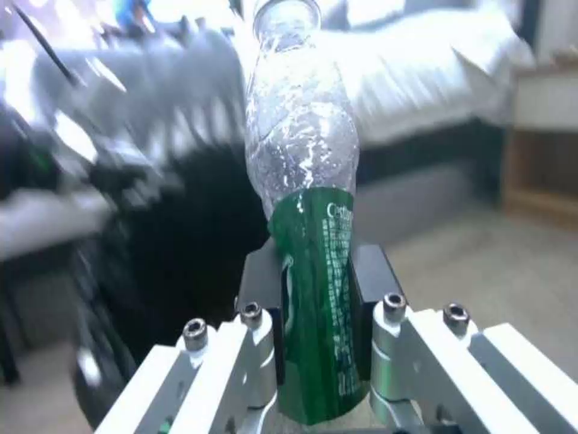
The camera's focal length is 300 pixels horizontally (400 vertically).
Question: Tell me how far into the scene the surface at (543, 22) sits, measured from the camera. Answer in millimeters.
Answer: 1179 mm

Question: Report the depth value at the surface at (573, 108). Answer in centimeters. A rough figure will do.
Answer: 112 cm

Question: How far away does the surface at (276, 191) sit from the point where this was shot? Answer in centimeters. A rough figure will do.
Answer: 12 cm

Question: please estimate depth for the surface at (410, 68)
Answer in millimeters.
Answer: 952 mm

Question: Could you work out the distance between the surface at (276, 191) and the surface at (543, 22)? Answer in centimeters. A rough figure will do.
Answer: 159 cm

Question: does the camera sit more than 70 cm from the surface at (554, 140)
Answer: yes

